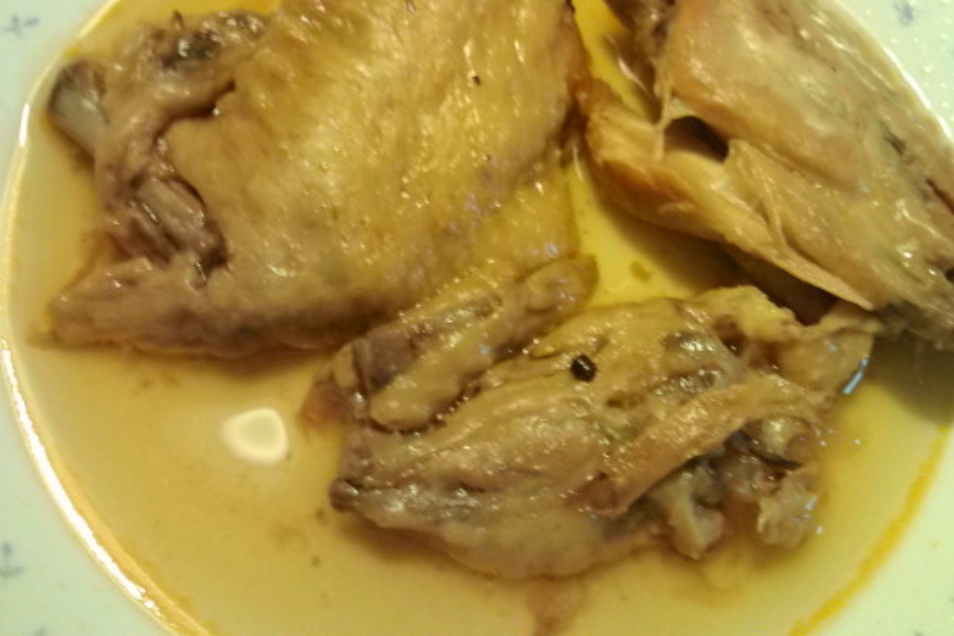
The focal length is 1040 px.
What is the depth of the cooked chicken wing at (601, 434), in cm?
17.3
